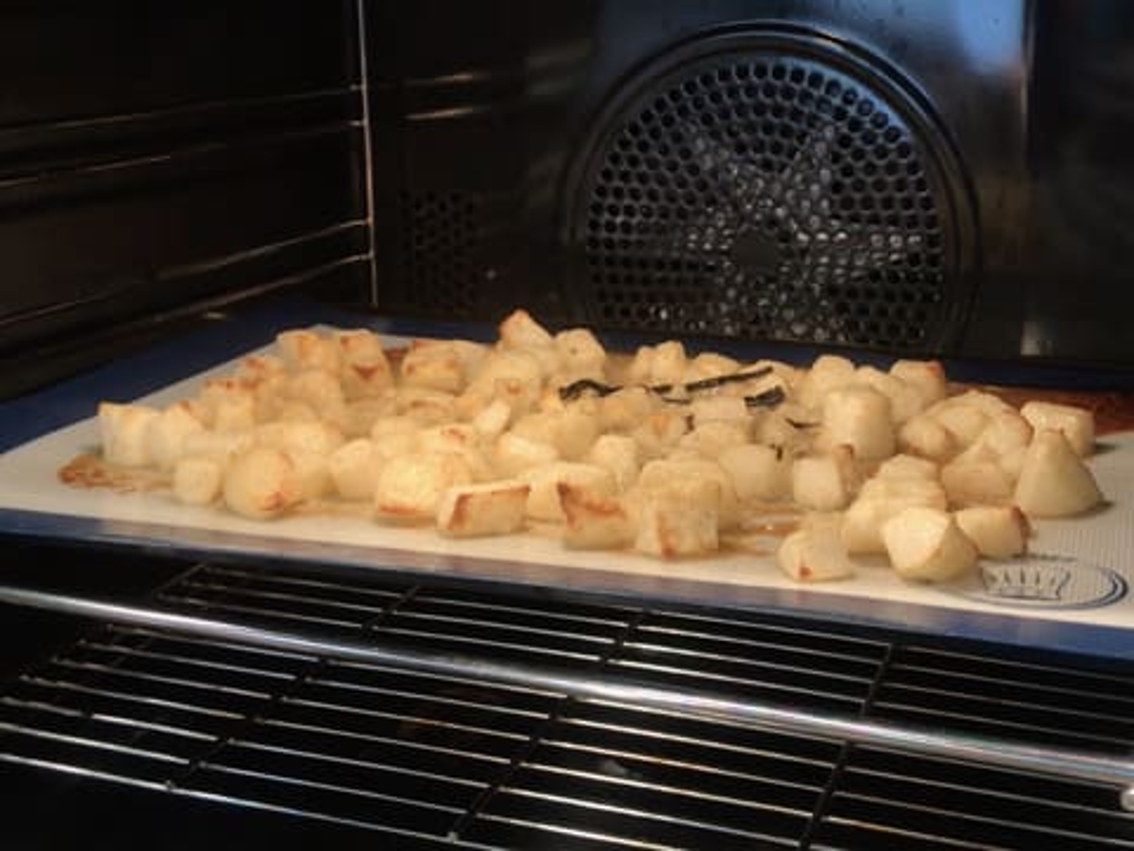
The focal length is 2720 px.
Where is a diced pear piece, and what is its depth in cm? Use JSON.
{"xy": [884, 509], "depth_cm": 97.6}
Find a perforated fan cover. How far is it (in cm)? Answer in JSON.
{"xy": [766, 206], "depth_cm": 121.4}
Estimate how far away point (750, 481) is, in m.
1.042
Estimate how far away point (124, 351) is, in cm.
120.5
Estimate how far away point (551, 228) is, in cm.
126.1
